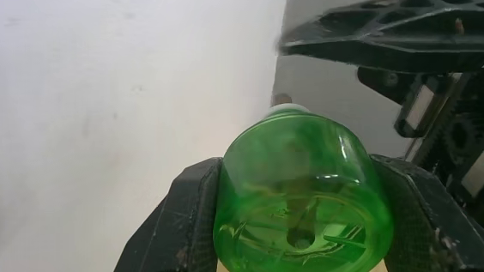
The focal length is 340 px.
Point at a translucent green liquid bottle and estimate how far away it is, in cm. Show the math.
Location: (294, 204)
Edge pixels: (218, 190), (390, 211)
Apparent span = sqrt((390 - 218)^2 + (211 - 190)^2) = 173 px
Actual span ≈ 4.0 cm
Distance = focal length * actual span / apparent span = 340 * 4.0 / 173 = 7.9 cm
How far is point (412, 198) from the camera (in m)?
0.07
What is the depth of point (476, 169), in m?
0.11
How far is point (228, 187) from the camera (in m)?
0.08
